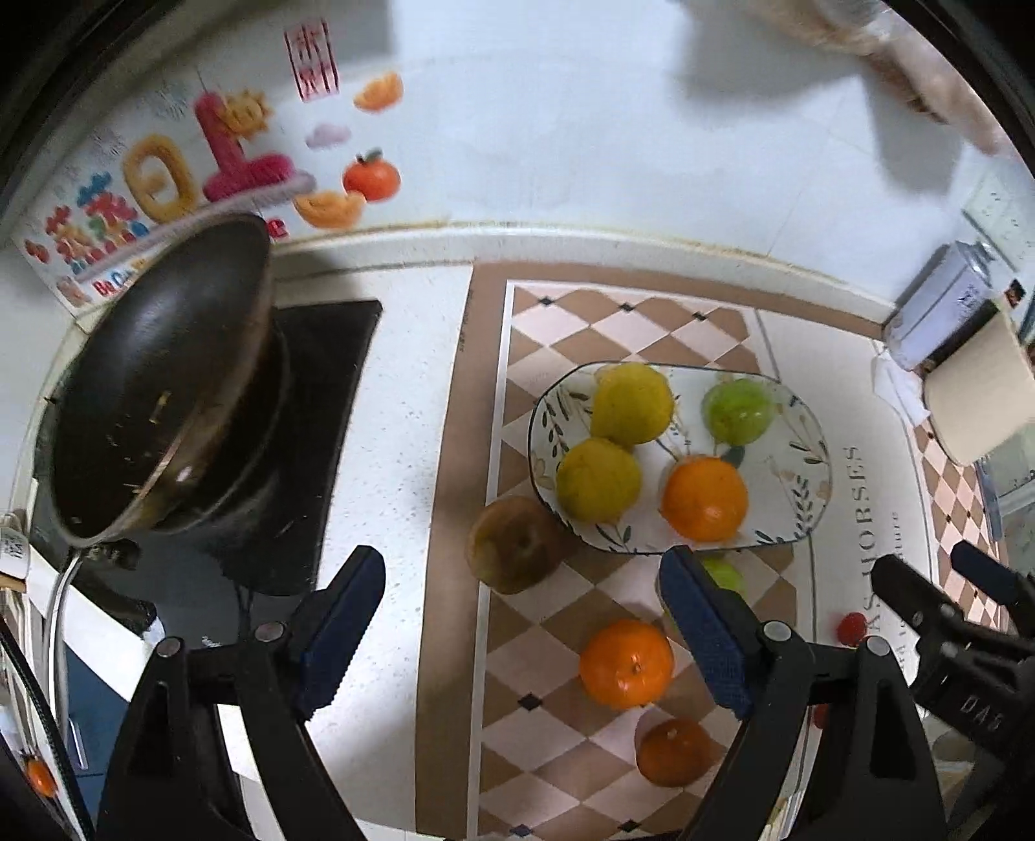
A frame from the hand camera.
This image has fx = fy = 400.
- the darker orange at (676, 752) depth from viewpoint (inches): 7.0
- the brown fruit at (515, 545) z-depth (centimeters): 23.2
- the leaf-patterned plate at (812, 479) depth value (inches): 11.1
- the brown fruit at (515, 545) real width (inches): 2.4
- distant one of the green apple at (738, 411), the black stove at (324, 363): black stove
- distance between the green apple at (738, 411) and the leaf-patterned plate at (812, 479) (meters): 0.109
